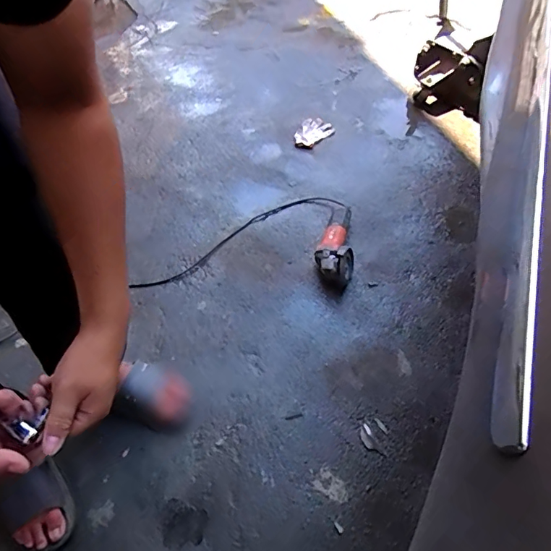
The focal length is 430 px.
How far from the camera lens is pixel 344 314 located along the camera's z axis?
111.4 cm

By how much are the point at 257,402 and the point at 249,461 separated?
0.417 feet

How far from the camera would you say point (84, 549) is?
81.4cm

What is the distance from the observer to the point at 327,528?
32.65 inches

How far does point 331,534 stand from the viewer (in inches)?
32.41

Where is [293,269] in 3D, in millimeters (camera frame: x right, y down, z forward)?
(51, -17, 1197)

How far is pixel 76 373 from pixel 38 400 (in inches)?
1.93

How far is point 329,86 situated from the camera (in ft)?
5.807

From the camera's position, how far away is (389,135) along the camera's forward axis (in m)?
1.564

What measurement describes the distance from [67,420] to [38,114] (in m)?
0.294

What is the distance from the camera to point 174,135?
1.593 metres

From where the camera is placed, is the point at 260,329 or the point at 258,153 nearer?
the point at 260,329

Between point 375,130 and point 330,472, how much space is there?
1176mm

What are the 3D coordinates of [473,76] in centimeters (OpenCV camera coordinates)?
(70.2, -70.7, 154.3)

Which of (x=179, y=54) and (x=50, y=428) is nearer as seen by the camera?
(x=50, y=428)

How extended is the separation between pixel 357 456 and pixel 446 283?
0.516m

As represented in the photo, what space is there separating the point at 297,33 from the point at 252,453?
195.3cm

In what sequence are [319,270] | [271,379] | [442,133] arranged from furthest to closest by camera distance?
[442,133]
[319,270]
[271,379]

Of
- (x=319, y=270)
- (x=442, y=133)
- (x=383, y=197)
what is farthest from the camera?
(x=442, y=133)

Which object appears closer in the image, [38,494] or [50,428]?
[50,428]

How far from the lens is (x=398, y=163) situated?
147.2cm

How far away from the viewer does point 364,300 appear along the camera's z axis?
3.728ft

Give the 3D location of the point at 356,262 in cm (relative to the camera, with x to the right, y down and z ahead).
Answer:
(22.5, -3.5, 120.3)
